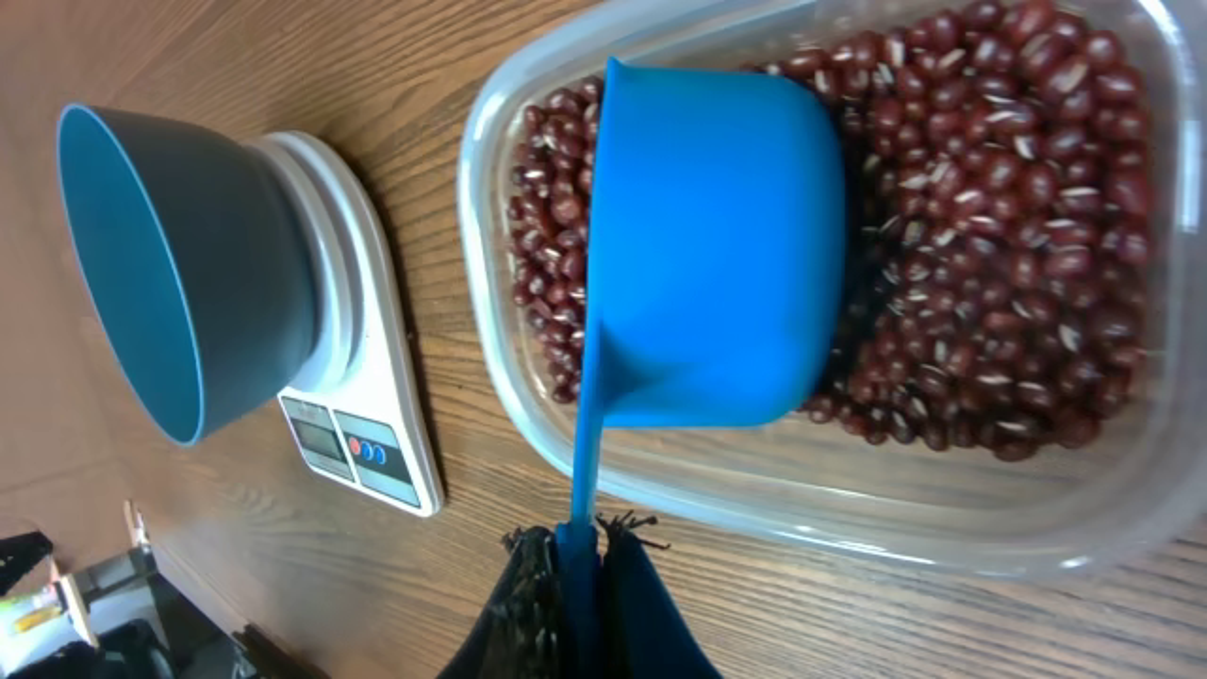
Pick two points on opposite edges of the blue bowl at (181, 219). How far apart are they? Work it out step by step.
True span ~ 13.8 cm
Edge pixels: (137, 115), (254, 408)
Span in the image = sqrt((254 - 137)**2 + (408 - 115)**2) = 315 px
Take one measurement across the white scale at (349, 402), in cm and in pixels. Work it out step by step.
True span ~ 21.7 cm
Edge pixels: (292, 133), (372, 496)
Span in the image = sqrt((372 - 292)**2 + (496 - 133)**2) = 372 px
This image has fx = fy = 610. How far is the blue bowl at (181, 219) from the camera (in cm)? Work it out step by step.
Distance = focal length * true span / span in the image = 610 * 13.8 / 315 = 26.7 cm
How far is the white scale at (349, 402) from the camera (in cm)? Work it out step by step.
Distance = focal length * true span / span in the image = 610 * 21.7 / 372 = 35.6 cm
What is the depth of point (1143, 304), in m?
0.104
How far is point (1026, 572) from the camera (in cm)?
10.2
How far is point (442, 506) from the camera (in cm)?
35.3
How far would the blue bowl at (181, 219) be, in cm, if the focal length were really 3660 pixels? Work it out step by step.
Distance = focal length * true span / span in the image = 3660 * 13.8 / 315 = 160.3 cm
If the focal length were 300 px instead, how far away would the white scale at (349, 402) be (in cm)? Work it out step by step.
Distance = focal length * true span / span in the image = 300 * 21.7 / 372 = 17.5 cm
